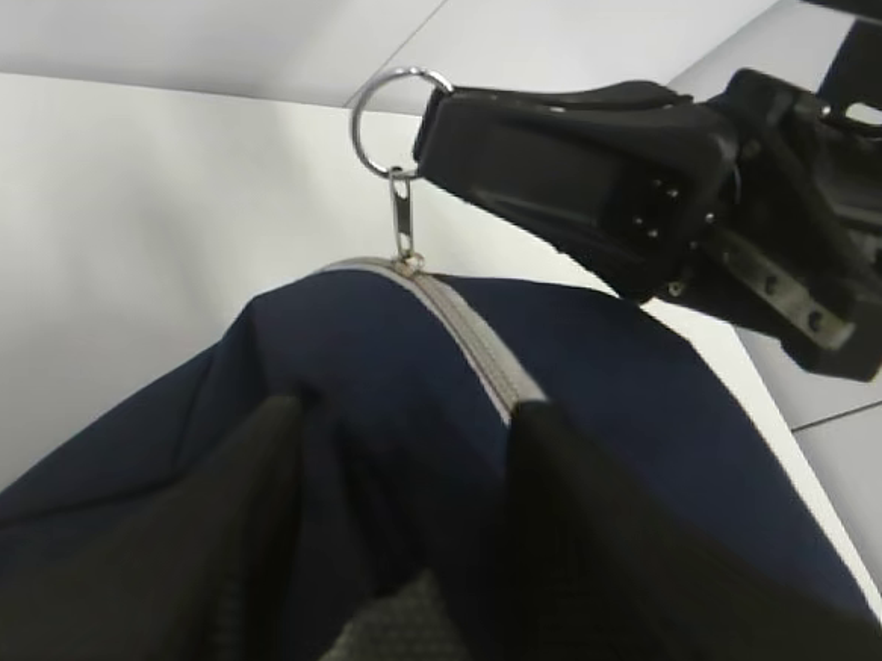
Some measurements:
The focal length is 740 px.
Distance and direction, both horizontal and vertical, from the gripper's aim to the fabric located at column 403, row 433?
0.1 cm left; 0.9 cm up
